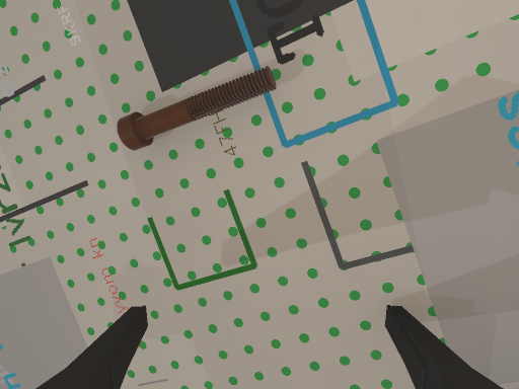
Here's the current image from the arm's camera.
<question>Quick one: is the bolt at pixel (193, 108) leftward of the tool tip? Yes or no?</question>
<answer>yes</answer>
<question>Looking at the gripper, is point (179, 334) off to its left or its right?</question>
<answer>left</answer>
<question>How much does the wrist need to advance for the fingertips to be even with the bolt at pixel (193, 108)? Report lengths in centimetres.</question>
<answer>1.6 cm</answer>
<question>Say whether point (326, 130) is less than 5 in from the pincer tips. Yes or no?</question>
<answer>yes</answer>
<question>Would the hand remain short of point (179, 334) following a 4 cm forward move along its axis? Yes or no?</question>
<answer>no</answer>
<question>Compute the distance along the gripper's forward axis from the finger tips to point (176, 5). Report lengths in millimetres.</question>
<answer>31 mm</answer>
